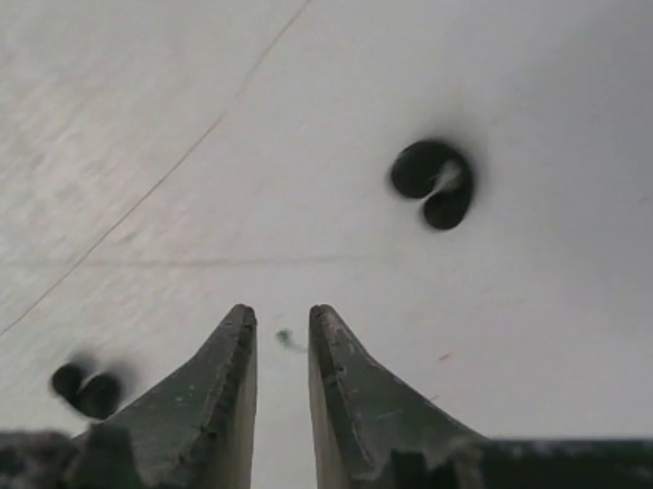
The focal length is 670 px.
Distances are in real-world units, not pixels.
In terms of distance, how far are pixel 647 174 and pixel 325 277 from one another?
0.099 m

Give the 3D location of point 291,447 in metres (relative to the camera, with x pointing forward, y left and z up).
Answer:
(0.246, 0.013, -0.074)

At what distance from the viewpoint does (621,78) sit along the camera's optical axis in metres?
0.185

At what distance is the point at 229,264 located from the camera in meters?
0.220

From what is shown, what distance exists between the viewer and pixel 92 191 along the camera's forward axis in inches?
8.53

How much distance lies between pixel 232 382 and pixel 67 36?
0.146 m

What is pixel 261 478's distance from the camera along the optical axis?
0.253 metres

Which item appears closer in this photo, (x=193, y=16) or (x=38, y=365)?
(x=193, y=16)

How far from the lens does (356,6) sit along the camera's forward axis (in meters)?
0.185

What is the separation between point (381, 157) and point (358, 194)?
0.045 ft

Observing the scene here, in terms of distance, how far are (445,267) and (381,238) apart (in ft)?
0.072

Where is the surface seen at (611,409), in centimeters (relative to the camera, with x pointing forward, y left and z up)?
(22.3, -9.2, -5.3)

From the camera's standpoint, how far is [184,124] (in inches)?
8.04

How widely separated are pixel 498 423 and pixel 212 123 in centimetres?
13.7

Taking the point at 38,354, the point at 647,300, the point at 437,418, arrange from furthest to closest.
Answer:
the point at 38,354
the point at 647,300
the point at 437,418

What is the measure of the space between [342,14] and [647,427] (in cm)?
16.3

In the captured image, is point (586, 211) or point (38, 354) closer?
point (586, 211)

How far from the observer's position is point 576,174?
0.643 feet

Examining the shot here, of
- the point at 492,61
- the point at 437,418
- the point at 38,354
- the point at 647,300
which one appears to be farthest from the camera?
the point at 38,354

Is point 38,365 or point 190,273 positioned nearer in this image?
point 190,273

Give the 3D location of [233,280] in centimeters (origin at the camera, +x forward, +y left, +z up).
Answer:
(22.3, 3.1, -1.2)

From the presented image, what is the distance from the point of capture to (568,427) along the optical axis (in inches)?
8.96

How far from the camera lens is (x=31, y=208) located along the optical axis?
0.728 feet
